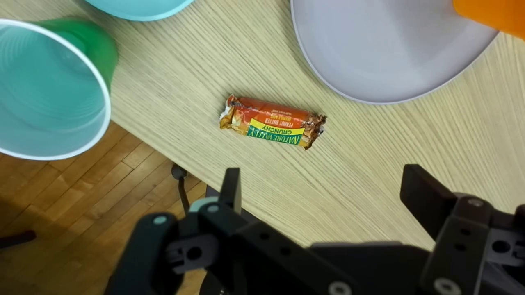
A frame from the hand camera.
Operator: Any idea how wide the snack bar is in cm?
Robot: My estimate is 4.2 centimetres.
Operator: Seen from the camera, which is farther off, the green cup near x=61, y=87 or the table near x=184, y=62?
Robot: My answer is the table.
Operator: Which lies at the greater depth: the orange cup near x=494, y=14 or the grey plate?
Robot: The grey plate is farther.
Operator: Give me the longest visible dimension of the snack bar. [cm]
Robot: around 11.8 centimetres
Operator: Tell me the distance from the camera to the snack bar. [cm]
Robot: The snack bar sits about 33.7 centimetres away.
